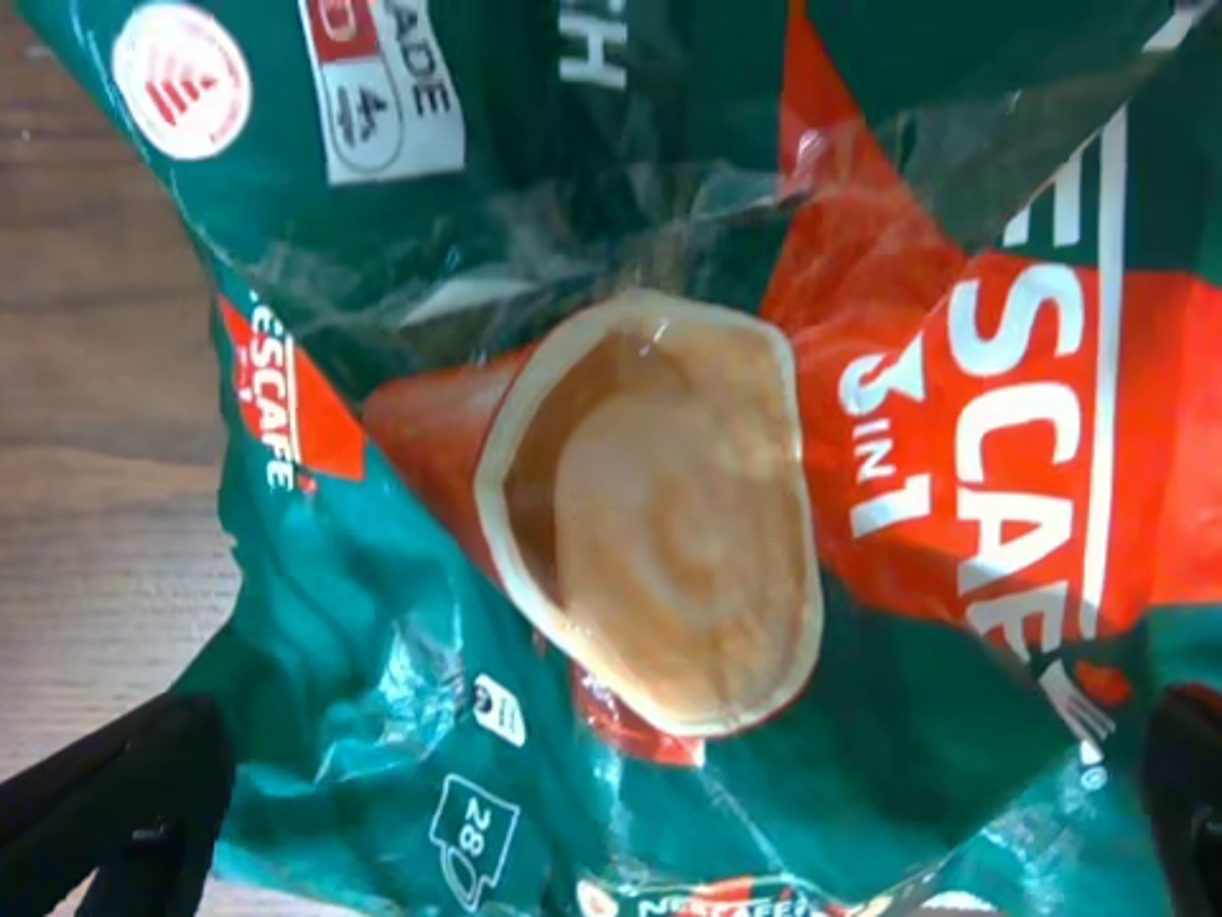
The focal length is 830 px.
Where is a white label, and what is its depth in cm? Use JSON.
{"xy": [388, 100], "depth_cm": 8.7}
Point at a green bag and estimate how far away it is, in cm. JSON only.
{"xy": [795, 454], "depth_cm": 10.8}
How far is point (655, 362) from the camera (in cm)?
9.6
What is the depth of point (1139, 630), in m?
0.151
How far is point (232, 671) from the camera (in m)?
0.160
